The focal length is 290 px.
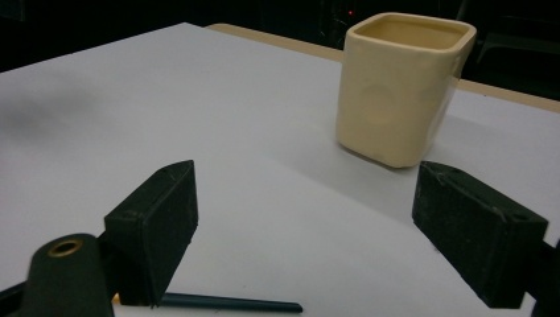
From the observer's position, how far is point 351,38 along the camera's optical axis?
0.711 ft

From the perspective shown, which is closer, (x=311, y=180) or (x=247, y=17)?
(x=311, y=180)

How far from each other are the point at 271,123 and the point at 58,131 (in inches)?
9.43

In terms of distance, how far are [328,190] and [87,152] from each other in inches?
9.59

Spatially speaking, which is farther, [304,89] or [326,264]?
[304,89]

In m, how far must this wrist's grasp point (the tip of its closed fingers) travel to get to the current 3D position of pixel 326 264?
0.106

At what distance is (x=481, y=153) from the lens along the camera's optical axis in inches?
10.94

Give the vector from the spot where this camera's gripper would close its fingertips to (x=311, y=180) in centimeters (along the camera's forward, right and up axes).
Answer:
(14.2, 1.9, -1.3)

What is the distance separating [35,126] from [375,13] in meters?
1.998

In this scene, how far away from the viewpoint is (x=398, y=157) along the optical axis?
0.245 meters

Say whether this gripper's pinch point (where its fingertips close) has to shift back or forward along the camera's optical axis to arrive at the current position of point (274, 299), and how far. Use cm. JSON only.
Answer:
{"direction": "forward", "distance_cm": 6.3}

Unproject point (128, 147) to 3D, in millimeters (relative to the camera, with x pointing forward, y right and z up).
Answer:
(296, -156, 11)

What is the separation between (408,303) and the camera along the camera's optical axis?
172 millimetres

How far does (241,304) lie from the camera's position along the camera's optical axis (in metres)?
0.171

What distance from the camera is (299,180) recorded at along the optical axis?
0.255m

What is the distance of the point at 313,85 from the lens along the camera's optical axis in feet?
1.308

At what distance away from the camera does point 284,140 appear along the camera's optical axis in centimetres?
30.1

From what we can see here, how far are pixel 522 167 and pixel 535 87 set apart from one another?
846 millimetres

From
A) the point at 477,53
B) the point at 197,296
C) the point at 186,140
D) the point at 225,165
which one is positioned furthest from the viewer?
the point at 477,53

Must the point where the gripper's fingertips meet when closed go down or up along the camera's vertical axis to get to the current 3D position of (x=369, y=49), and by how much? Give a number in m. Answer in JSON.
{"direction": "up", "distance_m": 0.086}

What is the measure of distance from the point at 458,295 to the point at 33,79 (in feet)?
1.884

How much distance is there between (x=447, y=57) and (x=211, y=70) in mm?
339

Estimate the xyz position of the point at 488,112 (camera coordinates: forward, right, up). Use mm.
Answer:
(332, 243, 52)

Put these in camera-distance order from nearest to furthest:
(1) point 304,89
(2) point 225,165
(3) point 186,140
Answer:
(2) point 225,165, (3) point 186,140, (1) point 304,89

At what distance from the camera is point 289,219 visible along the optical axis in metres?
0.222

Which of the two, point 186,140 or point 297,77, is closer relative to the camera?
point 186,140

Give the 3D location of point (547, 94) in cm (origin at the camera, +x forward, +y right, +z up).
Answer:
(83.6, 78.5, 18.6)
